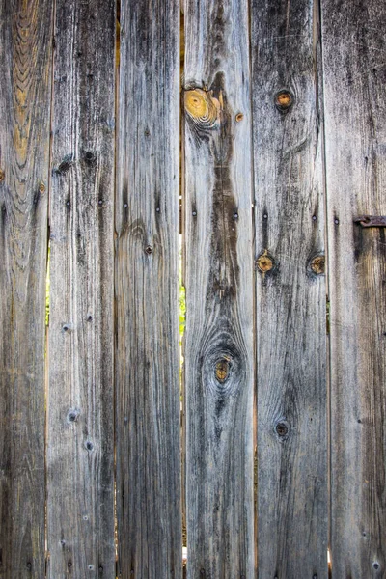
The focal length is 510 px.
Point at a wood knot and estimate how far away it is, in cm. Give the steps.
Location: (201, 107)
Opposite edges: (188, 91), (212, 125)
Span in pixels = √((212 − 188)² + (125 − 91)²) = 42 px
True span ≈ 8.3 cm
Depth = focal length × true span / span in pixels = 510 × 8.3 / 42 = 100.8 cm
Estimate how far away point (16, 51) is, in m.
1.05
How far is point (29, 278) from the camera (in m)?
1.03
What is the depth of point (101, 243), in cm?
101.7
